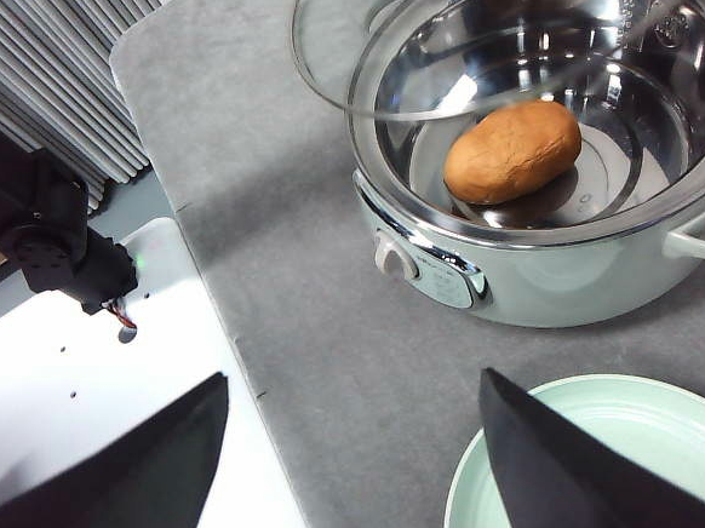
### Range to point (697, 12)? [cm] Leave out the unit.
32.2

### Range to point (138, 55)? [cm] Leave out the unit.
68.4

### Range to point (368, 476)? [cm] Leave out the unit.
38.5

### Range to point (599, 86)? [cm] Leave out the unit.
40.1

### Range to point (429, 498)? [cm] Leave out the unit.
36.8

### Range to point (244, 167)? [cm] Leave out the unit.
54.9

